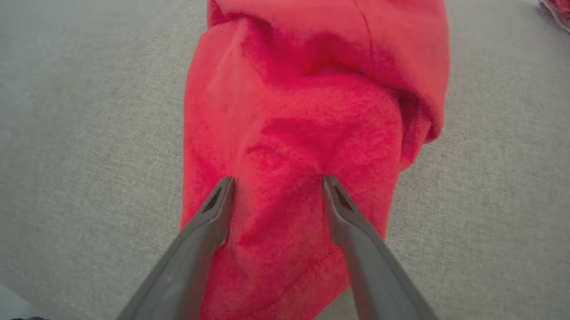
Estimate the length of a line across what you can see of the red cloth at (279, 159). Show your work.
True span ≈ 12.9 cm
Endpoints: (184, 159), (413, 160)
Span in the image = √((413 − 184)² + (160 − 159)²) = 229 px
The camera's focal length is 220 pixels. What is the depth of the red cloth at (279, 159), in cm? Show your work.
Distance = focal length × true span / span in the image = 220 × 12.9 / 229 = 12.4 cm
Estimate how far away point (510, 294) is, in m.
0.098
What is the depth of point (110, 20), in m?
0.199
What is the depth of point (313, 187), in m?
0.110
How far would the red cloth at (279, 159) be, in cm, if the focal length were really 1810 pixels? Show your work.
Distance = focal length × true span / span in the image = 1810 × 12.9 / 229 = 102.0 cm
